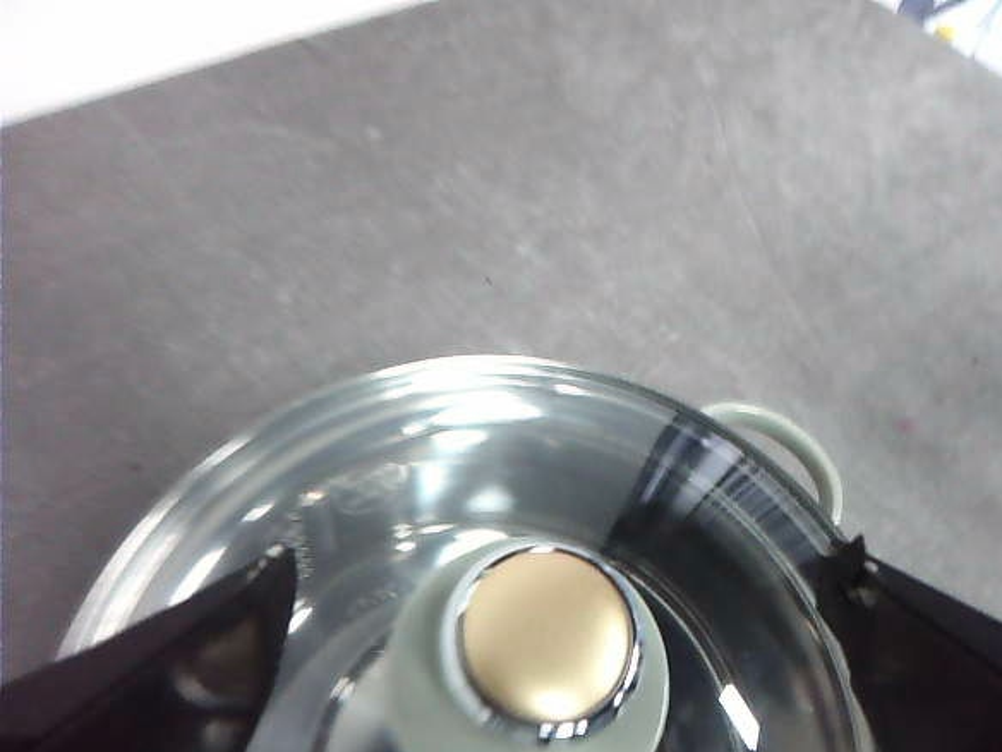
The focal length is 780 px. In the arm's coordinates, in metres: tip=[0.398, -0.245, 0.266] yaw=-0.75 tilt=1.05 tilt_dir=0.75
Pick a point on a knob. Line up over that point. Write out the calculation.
Knob: at (546, 644)
Where the gripper would land: (529, 692)
Offset right in the image ≈ 0.004 m
Offset up in the image ≈ 0.010 m
Image right, in the arm's axes = (cos(yaw), sin(yaw)) = (cos(-0.75), sin(-0.75)) = (0.732, -0.682)
Image up, in the arm's axes = (-sin(yaw), cos(yaw)) = (0.682, 0.732)
Move = offset right × image right + offset up × image up = 0.004 × (0.732, -0.682) + 0.010 × (0.682, 0.732) = (0.010, 0.005) m
New position = tip + move = (0.398, -0.245) + (0.010, 0.005) = (0.408, -0.240) m
Length of the move = √(0.010² + 0.005²) = 0.011 m
Already lined up (within 0.02 m)? 0.011 < 0.02, so yes
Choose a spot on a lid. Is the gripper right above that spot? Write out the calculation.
Lid: at (448, 447)
Where the gripper would land: (529, 692)
Offset right in the image ≈ -0.028 m
Offset up in the image ≈ 0.116 m
Image right, in the arm's axes = (cos(yaw), sin(yaw)) = (cos(-0.75), sin(-0.75)) = (0.732, -0.682)
Image up, in the arm's axes = (-sin(yaw), cos(yaw)) = (0.682, 0.732)
Move = offset right × image right + offset up × image up = -0.028 × (0.732, -0.682) + 0.116 × (0.682, 0.732) = (0.059, 0.104) m
New position = tip + move = (0.398, -0.245) + (0.059, 0.104) = (0.457, -0.141) m
Length of the move = √(0.059² + 0.104²) = 0.120 m
Lined up (within 0.02 m)? 0.120 ≥ 0.02, so no
